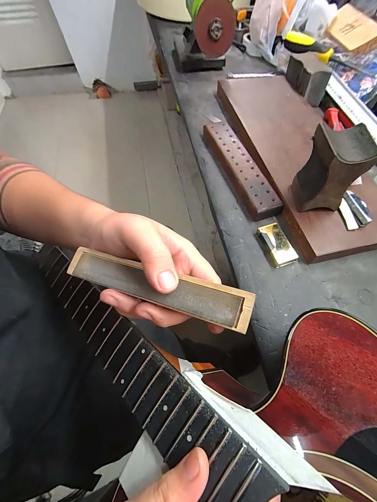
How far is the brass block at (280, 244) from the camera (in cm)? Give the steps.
Endpoints: (265, 225), (288, 264)
Actual size ≈ 6.9 cm
Apparent size = √((288 − 265)² + (264 − 225)²) = 45 px
Focal length ≈ 200 px
Depth = focal length × actual size / apparent size = 200 × 6.9 / 45 = 30.7 cm
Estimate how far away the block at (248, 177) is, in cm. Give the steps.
Endpoints: (208, 123), (270, 217)
Actual size ≈ 20.8 cm
Apparent size = √((270 − 208)² + (217 − 123)²) = 113 px
Depth = focal length × actual size / apparent size = 200 × 20.8 / 113 = 36.8 cm
